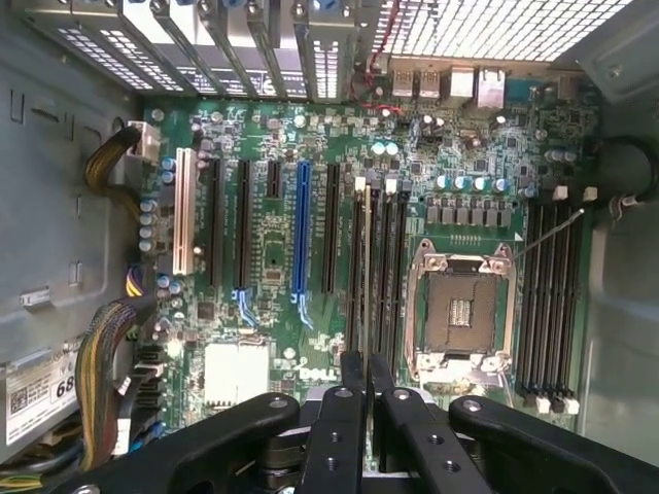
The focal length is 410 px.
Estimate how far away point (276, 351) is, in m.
0.29
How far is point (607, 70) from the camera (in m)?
0.22
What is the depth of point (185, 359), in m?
0.29
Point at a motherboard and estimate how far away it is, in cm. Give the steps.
Pixel: (312, 232)
Edges: (141, 256), (587, 252)
Apparent size = sqrt((587 - 141)**2 + (256 - 252)**2) = 446 px
Real size ~ 31.7 cm
Distance = focal length * real size / apparent size = 410 * 31.7 / 446 = 29.1 cm
